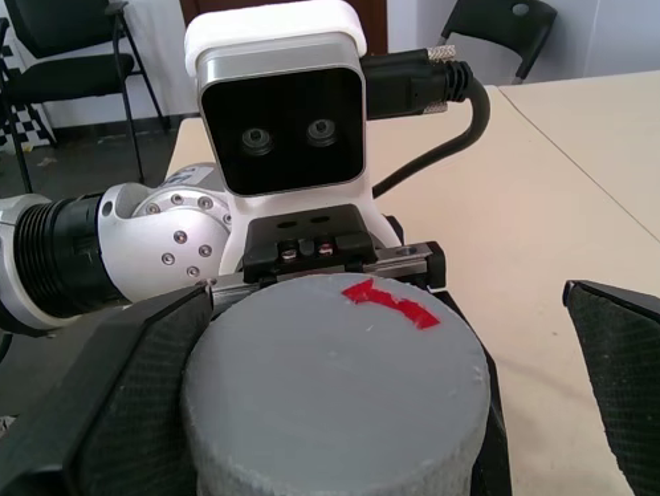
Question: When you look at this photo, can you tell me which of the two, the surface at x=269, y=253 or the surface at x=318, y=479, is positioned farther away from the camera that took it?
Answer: surface at x=269, y=253

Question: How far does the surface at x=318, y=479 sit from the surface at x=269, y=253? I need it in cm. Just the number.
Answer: 7.9

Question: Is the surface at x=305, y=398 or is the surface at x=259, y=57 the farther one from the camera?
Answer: surface at x=259, y=57

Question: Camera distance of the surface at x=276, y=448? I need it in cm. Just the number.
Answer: 7.1

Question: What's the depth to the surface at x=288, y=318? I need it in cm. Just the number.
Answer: 9.3

